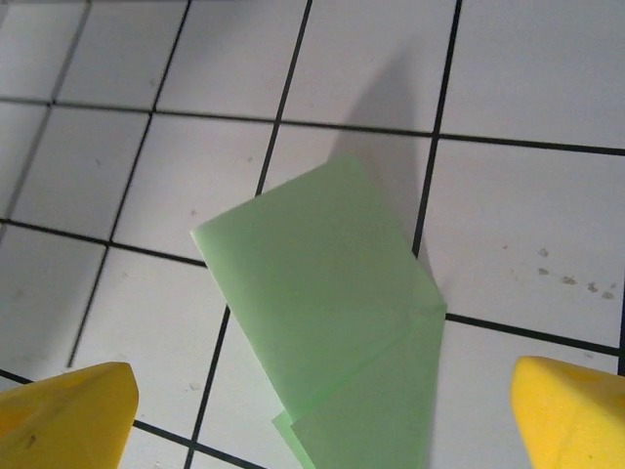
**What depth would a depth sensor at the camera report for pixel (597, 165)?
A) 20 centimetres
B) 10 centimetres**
A

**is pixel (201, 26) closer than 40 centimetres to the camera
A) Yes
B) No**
A

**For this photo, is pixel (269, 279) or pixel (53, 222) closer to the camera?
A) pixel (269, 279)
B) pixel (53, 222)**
A

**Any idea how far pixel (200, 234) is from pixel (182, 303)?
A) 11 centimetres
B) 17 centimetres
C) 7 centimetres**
C

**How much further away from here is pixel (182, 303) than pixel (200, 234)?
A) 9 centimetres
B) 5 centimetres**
B

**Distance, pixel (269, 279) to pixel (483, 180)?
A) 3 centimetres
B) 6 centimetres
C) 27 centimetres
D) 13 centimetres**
D

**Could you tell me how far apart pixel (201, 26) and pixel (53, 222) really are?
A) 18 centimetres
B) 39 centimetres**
A

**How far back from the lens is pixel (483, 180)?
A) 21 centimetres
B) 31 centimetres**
A

